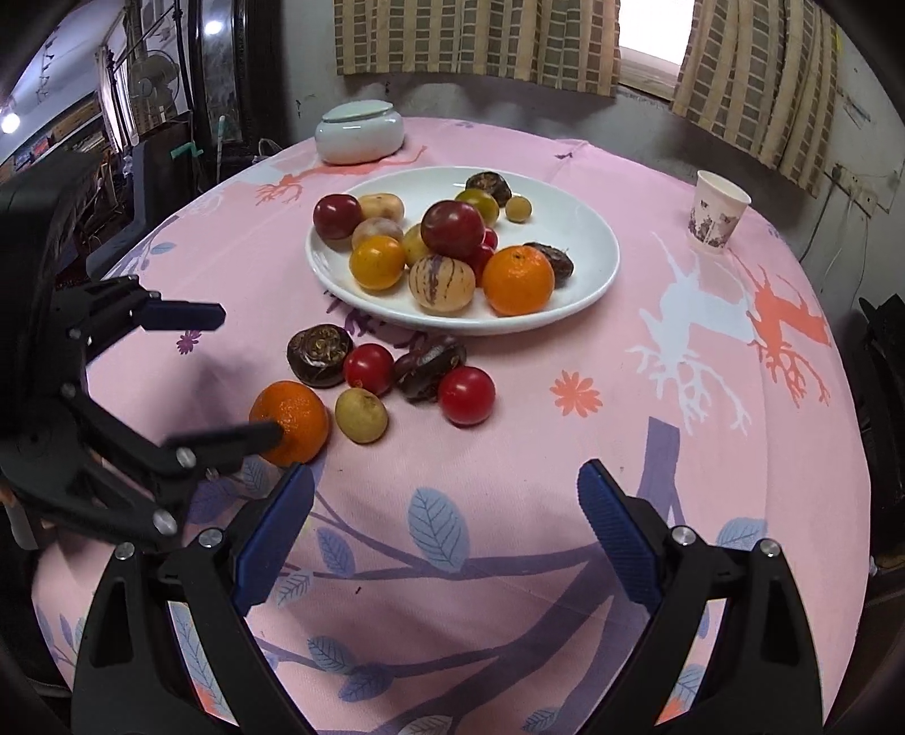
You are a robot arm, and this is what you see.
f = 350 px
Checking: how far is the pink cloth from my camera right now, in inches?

8.0 inches

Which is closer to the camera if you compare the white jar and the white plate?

The white plate

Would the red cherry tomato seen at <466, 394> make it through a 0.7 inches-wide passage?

Nope

